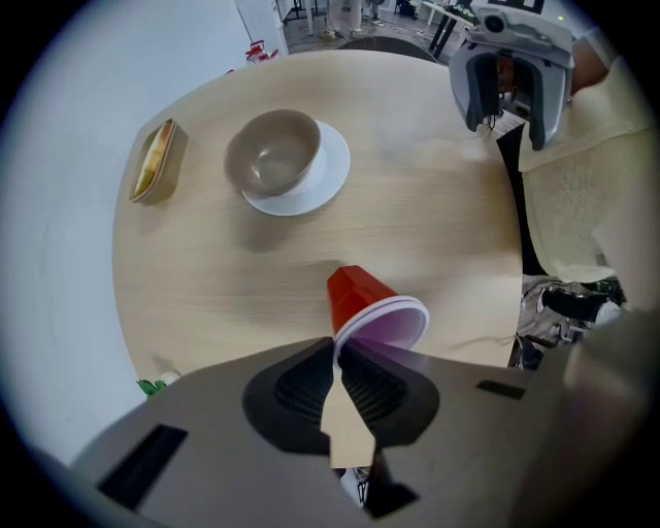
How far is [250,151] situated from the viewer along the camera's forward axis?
0.168 meters

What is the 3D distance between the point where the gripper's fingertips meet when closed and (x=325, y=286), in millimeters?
91

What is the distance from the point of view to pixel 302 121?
14.8cm

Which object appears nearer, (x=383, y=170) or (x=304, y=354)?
(x=304, y=354)

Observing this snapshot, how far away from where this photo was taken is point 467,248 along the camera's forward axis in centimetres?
19.3

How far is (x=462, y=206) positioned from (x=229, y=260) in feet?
1.173

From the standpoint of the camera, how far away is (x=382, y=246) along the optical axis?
0.195 meters

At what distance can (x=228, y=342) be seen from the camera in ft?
0.657

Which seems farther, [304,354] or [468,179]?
[468,179]

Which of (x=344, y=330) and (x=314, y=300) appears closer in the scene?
(x=344, y=330)

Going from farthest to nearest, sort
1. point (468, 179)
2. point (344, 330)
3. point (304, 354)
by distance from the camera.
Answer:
1. point (468, 179)
2. point (344, 330)
3. point (304, 354)

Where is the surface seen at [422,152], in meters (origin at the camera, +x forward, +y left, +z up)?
(0.192, -0.139, 0.172)

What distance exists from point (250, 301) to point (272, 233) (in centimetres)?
10.0

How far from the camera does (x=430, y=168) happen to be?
7.56 inches

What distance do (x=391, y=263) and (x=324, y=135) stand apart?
20.5 cm

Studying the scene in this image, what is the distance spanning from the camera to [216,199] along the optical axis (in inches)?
7.81

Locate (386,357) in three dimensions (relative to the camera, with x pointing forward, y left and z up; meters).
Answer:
(0.073, -0.028, -0.050)

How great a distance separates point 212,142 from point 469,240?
46.5 centimetres

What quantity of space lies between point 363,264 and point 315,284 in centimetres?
6.7

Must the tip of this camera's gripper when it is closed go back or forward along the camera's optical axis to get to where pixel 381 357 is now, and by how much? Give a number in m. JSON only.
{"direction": "back", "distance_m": 0.036}

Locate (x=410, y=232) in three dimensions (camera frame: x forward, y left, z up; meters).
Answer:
(0.194, -0.105, 0.041)

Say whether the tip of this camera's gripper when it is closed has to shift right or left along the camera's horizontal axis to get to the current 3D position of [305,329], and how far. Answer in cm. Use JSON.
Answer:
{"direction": "left", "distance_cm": 4.4}

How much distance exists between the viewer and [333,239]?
19.6 centimetres

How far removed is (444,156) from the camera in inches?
7.52

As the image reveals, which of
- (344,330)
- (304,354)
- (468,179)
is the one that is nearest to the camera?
(304,354)

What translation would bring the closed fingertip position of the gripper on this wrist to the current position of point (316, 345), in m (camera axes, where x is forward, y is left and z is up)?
(-0.018, 0.019, 0.000)

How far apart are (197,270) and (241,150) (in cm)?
19.0
